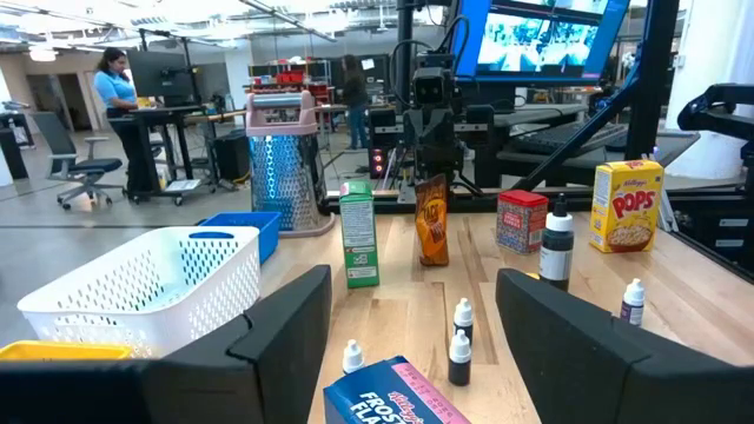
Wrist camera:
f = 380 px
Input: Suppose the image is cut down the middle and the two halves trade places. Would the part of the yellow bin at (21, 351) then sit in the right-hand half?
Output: yes
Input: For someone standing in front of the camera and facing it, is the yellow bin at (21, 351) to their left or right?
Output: right
